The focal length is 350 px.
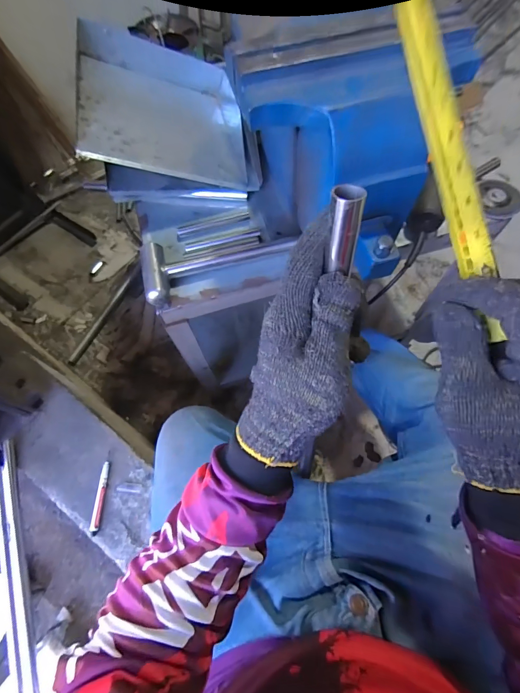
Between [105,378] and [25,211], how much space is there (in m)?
0.715

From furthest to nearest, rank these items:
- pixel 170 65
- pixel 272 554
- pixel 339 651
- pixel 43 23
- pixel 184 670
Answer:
pixel 43 23 → pixel 170 65 → pixel 272 554 → pixel 339 651 → pixel 184 670

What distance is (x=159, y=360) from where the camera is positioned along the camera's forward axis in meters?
1.053

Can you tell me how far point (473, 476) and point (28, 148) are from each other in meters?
1.533

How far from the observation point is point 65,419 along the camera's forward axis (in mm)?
634

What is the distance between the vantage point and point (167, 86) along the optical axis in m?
0.666

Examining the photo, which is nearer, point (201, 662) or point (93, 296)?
point (201, 662)

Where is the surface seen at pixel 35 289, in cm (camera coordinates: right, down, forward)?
(-75.2, -19.0, 118.0)

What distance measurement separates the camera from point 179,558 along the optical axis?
0.836ft

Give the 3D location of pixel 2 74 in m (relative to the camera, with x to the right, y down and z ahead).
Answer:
(-0.750, -0.792, 1.023)

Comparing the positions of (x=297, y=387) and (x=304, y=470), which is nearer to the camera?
(x=297, y=387)

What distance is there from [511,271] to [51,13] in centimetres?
169.6

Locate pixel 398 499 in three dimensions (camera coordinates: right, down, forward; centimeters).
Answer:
(17.4, 19.2, 44.2)

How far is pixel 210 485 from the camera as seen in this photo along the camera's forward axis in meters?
0.256

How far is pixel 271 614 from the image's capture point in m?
0.392

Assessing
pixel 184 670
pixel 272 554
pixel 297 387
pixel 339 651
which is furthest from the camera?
pixel 272 554

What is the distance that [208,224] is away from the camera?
0.598 m

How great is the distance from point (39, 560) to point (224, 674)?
0.455 meters

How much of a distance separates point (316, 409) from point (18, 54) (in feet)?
4.944

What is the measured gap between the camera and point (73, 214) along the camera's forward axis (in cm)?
129.9

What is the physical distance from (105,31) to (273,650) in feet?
2.997

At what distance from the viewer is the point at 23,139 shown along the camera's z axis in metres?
1.167

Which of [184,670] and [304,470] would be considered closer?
[184,670]
